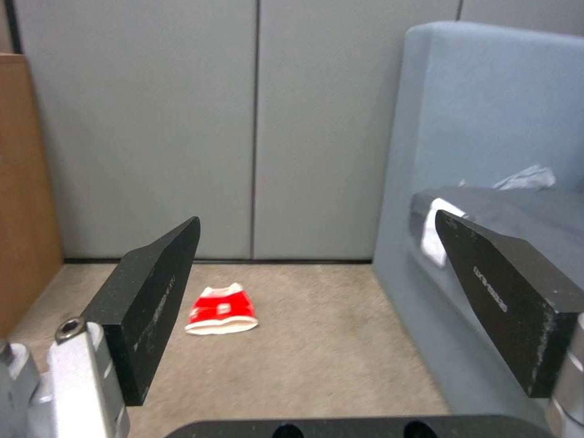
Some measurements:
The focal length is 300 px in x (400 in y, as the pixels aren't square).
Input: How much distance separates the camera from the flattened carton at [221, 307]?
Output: 79.6 centimeters, roughly.
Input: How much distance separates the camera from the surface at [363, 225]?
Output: 103.9 centimeters, roughly.
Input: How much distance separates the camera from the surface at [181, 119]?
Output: 81.9 centimeters, roughly.
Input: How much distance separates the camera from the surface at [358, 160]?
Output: 94.1 centimeters, roughly.
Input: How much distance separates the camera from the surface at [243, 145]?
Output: 87.2 centimeters, roughly.
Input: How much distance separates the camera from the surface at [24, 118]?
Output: 73.7 centimeters, roughly.
